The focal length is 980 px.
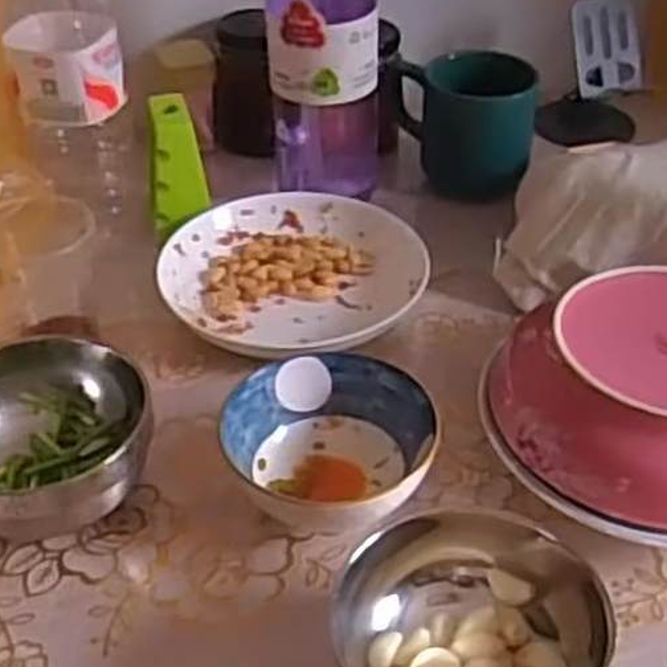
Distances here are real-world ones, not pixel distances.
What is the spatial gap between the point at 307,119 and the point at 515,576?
0.417 metres

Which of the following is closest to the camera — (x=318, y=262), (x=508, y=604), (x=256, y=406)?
(x=508, y=604)

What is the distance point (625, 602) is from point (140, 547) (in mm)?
250

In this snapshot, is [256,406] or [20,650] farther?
[256,406]

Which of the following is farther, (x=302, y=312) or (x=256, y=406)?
(x=302, y=312)

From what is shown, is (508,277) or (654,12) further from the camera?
(654,12)

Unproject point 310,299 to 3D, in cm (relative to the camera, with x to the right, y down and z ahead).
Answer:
(-1.5, -2.2, 66.6)

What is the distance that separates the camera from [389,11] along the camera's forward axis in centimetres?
92.1

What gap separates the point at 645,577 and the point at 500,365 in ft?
0.458

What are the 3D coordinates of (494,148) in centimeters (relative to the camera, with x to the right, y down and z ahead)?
(12.1, -13.7, 74.7)

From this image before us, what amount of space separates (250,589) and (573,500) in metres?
0.170

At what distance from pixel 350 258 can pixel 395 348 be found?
0.089 m

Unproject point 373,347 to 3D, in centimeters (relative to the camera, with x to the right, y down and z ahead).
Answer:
(2.7, 1.0, 64.1)

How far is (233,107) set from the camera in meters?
0.814

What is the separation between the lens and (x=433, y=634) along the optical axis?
43.3 centimetres

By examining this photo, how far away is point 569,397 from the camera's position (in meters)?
0.497

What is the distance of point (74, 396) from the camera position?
56.3 centimetres

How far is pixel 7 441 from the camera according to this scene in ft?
1.752

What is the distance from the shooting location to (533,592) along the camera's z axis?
43.9 centimetres

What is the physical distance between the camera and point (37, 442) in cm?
54.1

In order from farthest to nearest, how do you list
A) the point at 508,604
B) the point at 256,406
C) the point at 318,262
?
the point at 318,262 → the point at 256,406 → the point at 508,604

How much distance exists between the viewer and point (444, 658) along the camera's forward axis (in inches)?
16.35

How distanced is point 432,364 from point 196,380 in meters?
0.149
